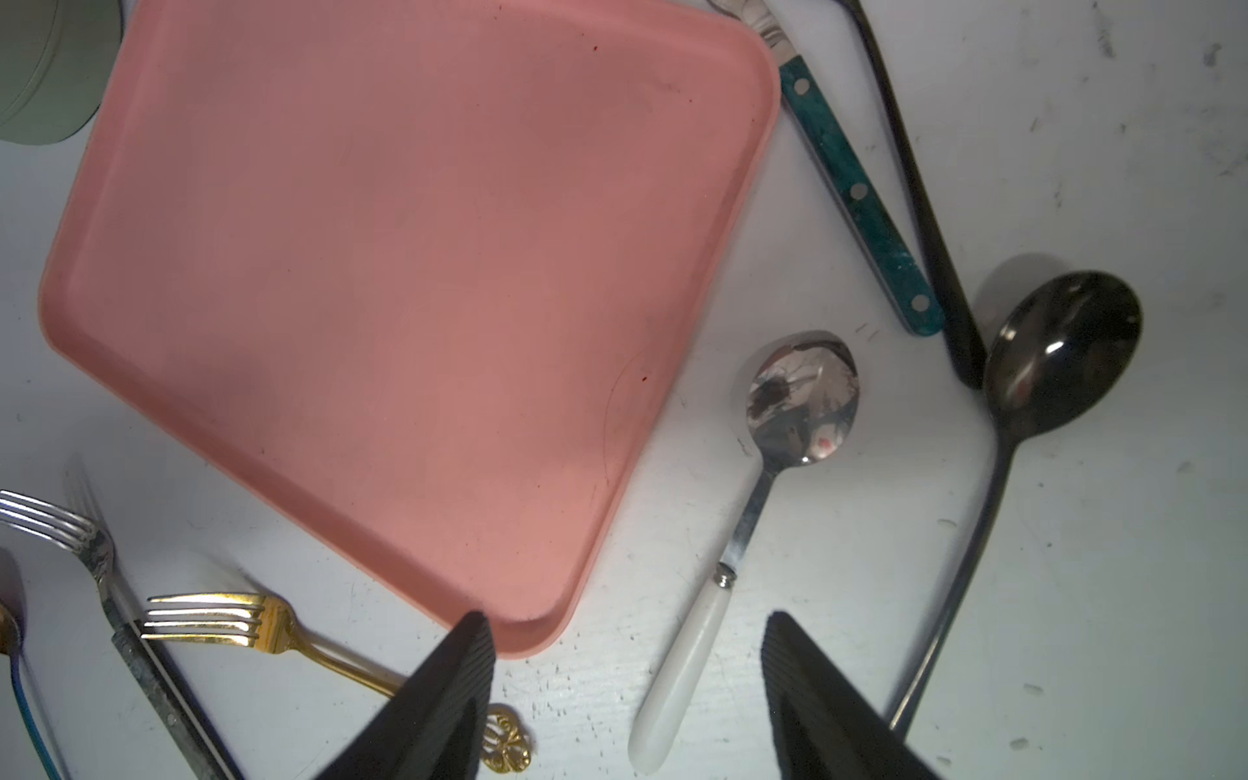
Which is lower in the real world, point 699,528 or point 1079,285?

point 699,528

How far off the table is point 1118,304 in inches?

0.8

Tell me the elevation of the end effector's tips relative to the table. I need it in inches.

3.7

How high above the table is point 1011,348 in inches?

0.6

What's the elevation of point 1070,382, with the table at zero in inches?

0.7

